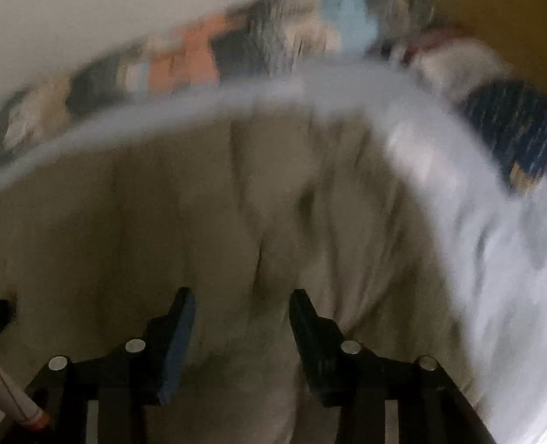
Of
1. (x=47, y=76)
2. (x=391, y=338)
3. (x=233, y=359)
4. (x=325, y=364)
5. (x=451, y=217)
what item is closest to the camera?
(x=325, y=364)

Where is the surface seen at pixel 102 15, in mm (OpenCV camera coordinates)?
(-653, -850, 666)

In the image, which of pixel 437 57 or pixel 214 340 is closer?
pixel 214 340

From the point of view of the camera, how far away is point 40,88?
2.002 ft

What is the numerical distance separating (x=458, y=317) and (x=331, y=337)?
7.53 inches

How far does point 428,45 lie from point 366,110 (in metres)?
0.390

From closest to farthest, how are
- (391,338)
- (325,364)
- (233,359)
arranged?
(325,364), (233,359), (391,338)

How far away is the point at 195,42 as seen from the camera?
22.04 inches

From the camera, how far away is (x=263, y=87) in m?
0.537

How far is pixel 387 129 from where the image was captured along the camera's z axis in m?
0.382

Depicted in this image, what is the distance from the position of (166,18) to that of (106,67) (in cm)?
47.1

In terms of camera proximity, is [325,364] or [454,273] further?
[454,273]

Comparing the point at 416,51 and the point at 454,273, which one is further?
the point at 416,51

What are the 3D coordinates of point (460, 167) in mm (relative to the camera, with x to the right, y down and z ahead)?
(286, -80, 326)

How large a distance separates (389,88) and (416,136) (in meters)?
0.194

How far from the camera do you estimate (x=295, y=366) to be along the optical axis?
6.07 inches

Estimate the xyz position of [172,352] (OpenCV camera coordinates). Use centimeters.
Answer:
(-3.1, 4.1, 7.3)

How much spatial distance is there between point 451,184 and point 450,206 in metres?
0.046

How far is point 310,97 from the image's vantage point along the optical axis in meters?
0.482

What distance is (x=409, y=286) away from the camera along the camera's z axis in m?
0.219

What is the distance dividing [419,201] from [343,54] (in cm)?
46.6

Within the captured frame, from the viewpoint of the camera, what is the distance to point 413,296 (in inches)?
8.33

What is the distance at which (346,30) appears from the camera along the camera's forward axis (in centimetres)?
49.7
